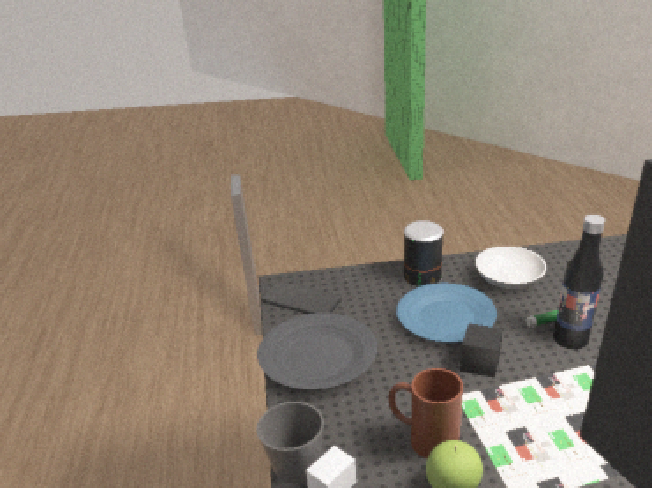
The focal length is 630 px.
What's the distance from my viewpoint to the spot at (372, 314)? I need it in mm. Number only. Answer: 1143
What's the distance from my viewpoint to the plate @ (444, 310)? I need it in mm. Number only. Answer: 1130
What's the distance from my viewpoint to the spot at (344, 328)? I need it in mm. Number only. Answer: 1093
What's the distance from my viewpoint to the phone @ (300, 298)? I need it in mm. Number only. Answer: 1188
What's the distance from my viewpoint to the cup @ (288, 434)? I need it in mm. Number only. Answer: 865
What's the distance from my viewpoint to the spot at (157, 328)? I need it in mm. Number only. Answer: 2714
